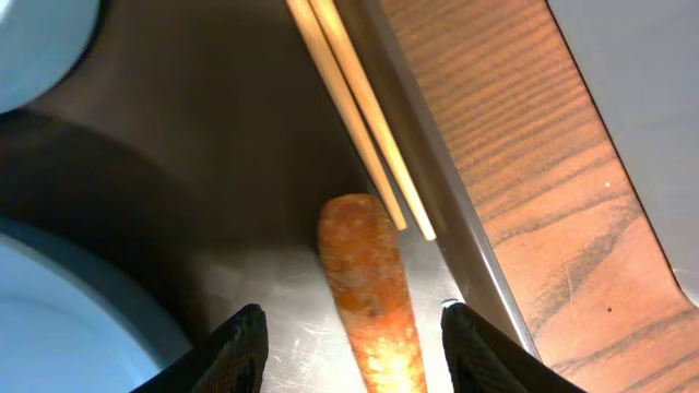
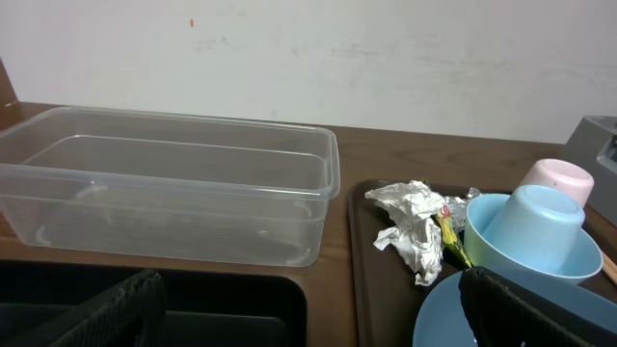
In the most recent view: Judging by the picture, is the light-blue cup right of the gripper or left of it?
right
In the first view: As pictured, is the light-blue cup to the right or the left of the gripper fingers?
left
